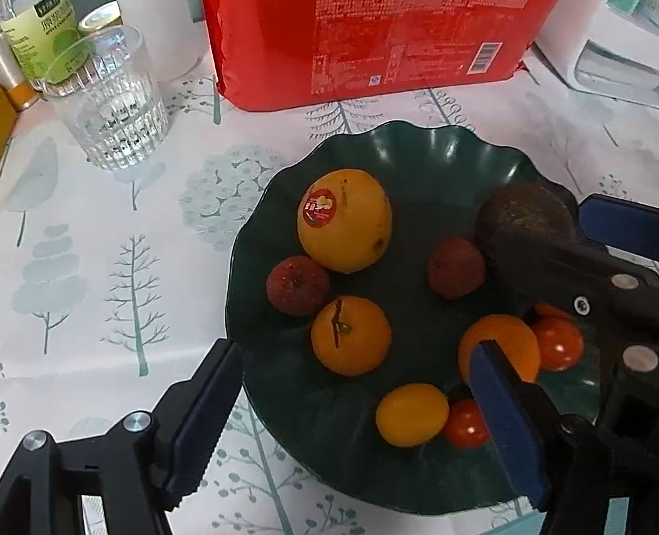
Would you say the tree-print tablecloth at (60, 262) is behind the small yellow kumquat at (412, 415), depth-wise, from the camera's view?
Yes
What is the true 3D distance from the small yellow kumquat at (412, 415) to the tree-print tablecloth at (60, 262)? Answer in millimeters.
Around 251 millimeters.
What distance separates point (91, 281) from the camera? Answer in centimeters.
Somewhere near 22.4 centimeters.
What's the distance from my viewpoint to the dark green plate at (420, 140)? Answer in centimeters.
About 24.9 centimeters.
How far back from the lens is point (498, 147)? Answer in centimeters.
Estimated at 24.6 centimeters.
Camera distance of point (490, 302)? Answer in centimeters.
21.8 centimeters, roughly.
